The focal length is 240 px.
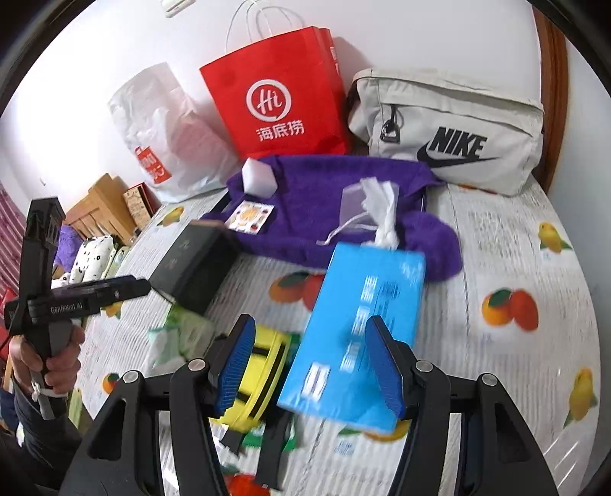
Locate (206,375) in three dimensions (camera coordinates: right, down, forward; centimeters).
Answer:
(-3.7, 4.1, 7.1)

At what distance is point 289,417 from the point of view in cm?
17.6

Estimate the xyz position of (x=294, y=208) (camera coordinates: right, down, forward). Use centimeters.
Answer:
(-2.4, -8.2, 36.7)

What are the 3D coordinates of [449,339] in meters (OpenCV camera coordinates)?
(0.136, 0.078, 0.192)

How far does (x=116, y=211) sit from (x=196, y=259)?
860 mm

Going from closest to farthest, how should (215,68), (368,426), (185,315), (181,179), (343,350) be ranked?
(368,426)
(343,350)
(185,315)
(215,68)
(181,179)

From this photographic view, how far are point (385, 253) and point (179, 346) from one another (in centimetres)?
23.9

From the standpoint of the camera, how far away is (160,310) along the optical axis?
0.31 metres

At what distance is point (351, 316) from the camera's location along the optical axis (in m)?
0.17

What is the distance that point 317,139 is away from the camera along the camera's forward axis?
1.282 ft

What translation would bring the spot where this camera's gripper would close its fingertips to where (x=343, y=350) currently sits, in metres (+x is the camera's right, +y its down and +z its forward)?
(0.023, 0.029, 0.030)

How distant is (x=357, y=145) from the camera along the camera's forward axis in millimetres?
440

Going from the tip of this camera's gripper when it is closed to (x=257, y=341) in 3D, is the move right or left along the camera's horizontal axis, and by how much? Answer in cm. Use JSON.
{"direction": "left", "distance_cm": 5.1}

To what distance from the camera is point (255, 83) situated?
1.035ft

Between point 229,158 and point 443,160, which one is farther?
point 229,158

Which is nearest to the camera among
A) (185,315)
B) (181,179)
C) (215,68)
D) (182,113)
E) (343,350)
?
(343,350)

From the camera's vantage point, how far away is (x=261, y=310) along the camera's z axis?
26.9 centimetres

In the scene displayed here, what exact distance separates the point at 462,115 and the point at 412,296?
0.29 meters

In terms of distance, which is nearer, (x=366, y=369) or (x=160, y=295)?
(x=366, y=369)

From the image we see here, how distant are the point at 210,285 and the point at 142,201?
74.3cm

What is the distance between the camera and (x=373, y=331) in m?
0.11

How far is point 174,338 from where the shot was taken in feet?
0.75

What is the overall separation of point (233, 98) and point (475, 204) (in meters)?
0.46

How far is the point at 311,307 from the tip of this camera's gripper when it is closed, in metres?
0.13

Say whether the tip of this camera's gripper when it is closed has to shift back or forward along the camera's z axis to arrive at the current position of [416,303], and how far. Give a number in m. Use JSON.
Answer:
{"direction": "forward", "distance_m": 0.039}

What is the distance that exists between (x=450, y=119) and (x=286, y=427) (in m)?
0.43

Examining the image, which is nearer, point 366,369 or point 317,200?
point 366,369
